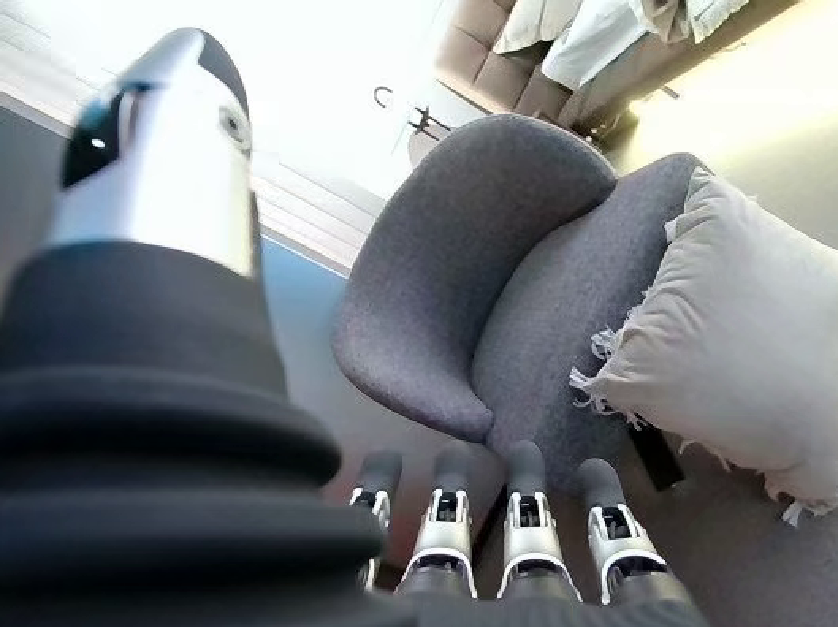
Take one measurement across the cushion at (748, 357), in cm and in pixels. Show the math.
Real span ≈ 33.5 cm
Opposite edges: (702, 444), (813, 239)
Span in pixels = √((813 − 702)² + (444 − 239)²) = 233 px
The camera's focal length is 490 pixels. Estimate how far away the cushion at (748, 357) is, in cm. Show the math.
Distance = focal length × real span / span in pixels = 490 × 33.5 / 233 = 70.5 cm
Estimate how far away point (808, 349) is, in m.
0.694
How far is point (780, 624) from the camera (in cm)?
72.0
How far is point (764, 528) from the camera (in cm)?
80.0
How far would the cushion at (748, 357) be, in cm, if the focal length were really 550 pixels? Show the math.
Distance = focal length × real span / span in pixels = 550 × 33.5 / 233 = 79.1 cm
